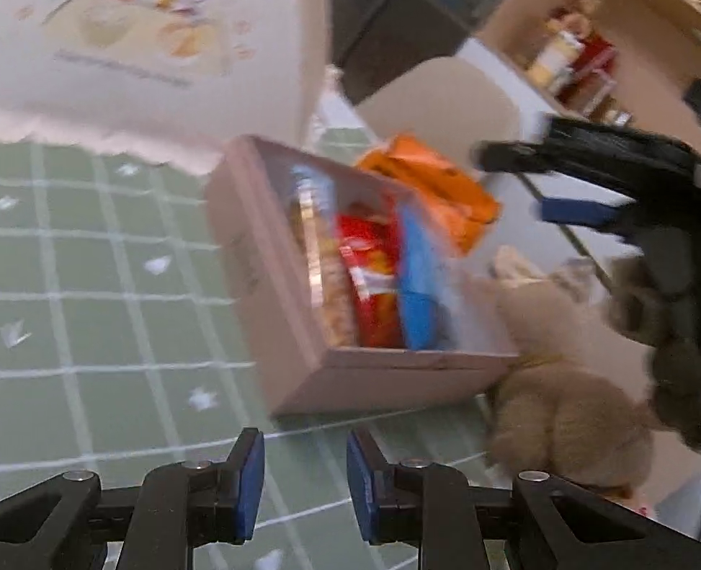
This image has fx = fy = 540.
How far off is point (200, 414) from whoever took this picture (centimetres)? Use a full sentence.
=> In camera coordinates, point (200, 414) has a depth of 28.3 cm.
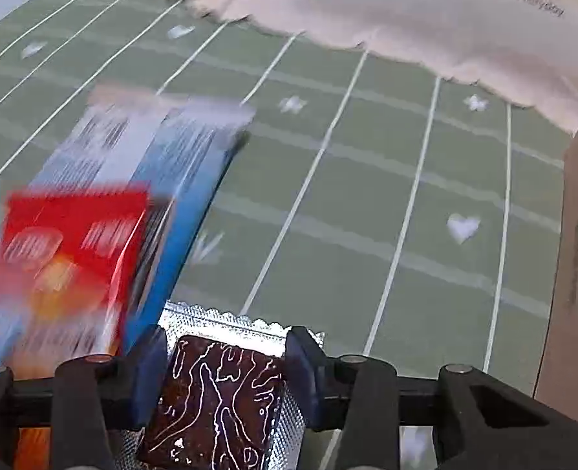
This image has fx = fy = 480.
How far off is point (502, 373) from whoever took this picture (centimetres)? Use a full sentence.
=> In camera coordinates, point (502, 373) has a depth of 17.0 cm.
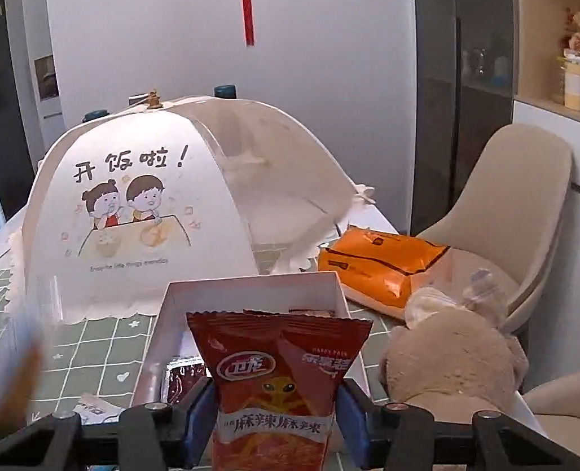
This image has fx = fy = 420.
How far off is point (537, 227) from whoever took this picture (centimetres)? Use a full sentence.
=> In camera coordinates, point (537, 227) has a depth of 105.2 cm.
